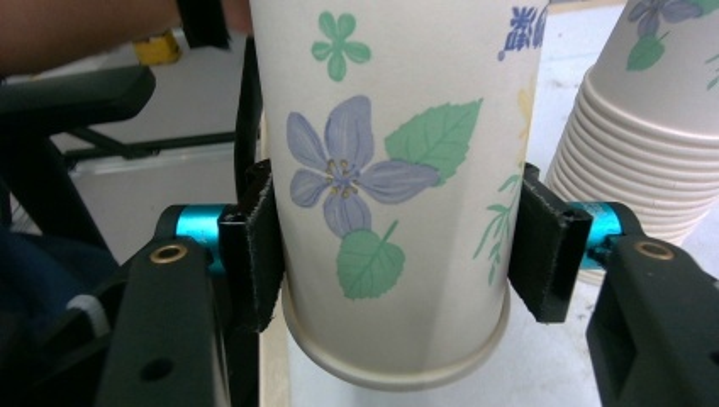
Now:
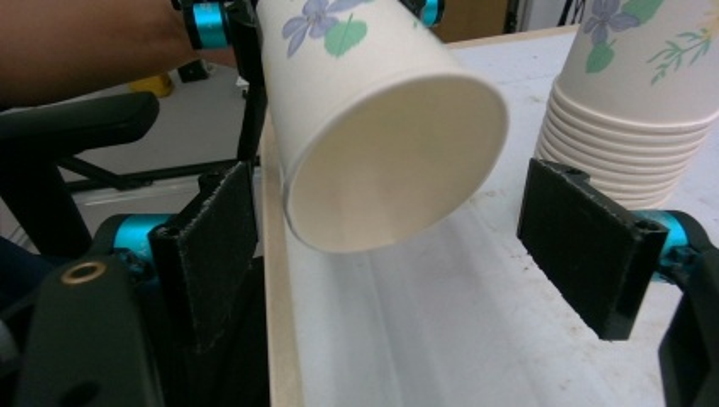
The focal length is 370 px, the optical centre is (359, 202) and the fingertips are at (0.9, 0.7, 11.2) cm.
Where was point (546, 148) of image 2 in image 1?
[570, 151]
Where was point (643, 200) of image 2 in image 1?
[674, 217]
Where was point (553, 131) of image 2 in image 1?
[579, 132]
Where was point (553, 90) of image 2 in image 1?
[583, 85]
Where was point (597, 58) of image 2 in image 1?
[642, 54]
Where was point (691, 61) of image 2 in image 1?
out of view
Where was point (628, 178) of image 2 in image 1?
[660, 193]
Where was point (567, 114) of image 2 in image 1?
[597, 115]
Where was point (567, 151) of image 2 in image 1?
[594, 158]
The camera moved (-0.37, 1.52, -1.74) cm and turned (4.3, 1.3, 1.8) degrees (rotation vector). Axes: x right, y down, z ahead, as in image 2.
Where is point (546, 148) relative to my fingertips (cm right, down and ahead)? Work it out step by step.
In image 1: (570, 151)
Lens distortion: small
With the camera's turn undone = (570, 151) rotated by (-4.3, -1.3, -1.8) degrees = (556, 173)
Parallax in y = 173 - 148 = 25 px
Pixels from centre = 173 - 202 = -29 px
Depth = (focal length * move down - pixels from centre * move ahead) / parallax = (370 * 1.52 - (-29) * (-1.74)) / 25 = (562.4 - 50.46) / 25 = 511.94 / 25 = 20.5 cm
Right of the camera = (x - centre x) * depth / focal length = (546 - 359) * 20.5 / 370 = 10.4 cm
Down from the camera = (y - centre y) * depth / focal length = (148 - 202) * 20.5 / 370 = -3.0 cm
Offset = (right, down, depth) - fingertips = (10.4, -3.0, 20.5) - (0.9, 0.7, 11.2) = (9.5, -3.7, 9.3) cm
Between the fingers? no
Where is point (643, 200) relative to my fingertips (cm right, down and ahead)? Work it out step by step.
In image 1: (674, 217)
Lens distortion: small
With the camera's turn undone = (674, 217) rotated by (-4.3, -1.3, -1.8) degrees = (662, 235)
Parallax in y = 235 - 200 = 35 px
Pixels from centre = 235 - 202 = 33 px
Depth = (focal length * move down - pixels from centre * move ahead) / parallax = (370 * 1.52 - 33 * (-1.74)) / 35 = (562.4 - (-57.42)) / 35 = 619.82 / 35 = 17.7 cm
Right of the camera ≈ 13.8 cm
Down from the camera ≈ -0.1 cm
Offset = (right, down, depth) - fingertips = (13.8, -0.1, 17.7) - (0.9, 0.7, 11.2) = (12.9, -0.8, 6.5) cm
Between the fingers? no
